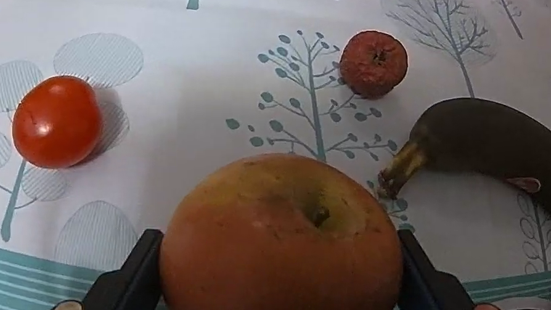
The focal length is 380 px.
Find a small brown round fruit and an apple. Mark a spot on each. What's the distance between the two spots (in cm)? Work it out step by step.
Small brown round fruit: pixel (372, 60), depth ≈ 16.1 cm
Apple: pixel (280, 262), depth ≈ 8.0 cm
Difference in the image plane ≈ 7.5 cm
Depth difference = 16.1 − 8.0 = 8.1 cm
Straight-line distance = √(difference in the image plane² + depth difference²) = √(7.5² + 8.1²) = 11.0 cm
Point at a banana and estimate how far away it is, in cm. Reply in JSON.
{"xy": [461, 135], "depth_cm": 15.3}
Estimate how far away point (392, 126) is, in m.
0.18
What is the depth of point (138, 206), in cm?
13.3
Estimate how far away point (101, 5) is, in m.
0.17
